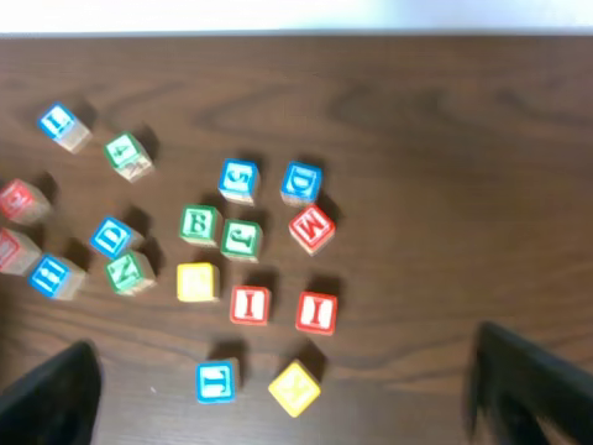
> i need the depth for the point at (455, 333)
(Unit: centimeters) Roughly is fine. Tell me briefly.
36 centimeters from the camera.
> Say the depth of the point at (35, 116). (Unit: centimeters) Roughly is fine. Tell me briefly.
About 42 centimeters from the camera.
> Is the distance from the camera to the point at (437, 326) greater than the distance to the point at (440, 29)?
no
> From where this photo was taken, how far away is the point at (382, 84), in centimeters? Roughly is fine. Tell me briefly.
41 centimeters from the camera.
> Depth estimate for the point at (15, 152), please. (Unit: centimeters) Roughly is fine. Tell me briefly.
Depth: 41 centimeters.
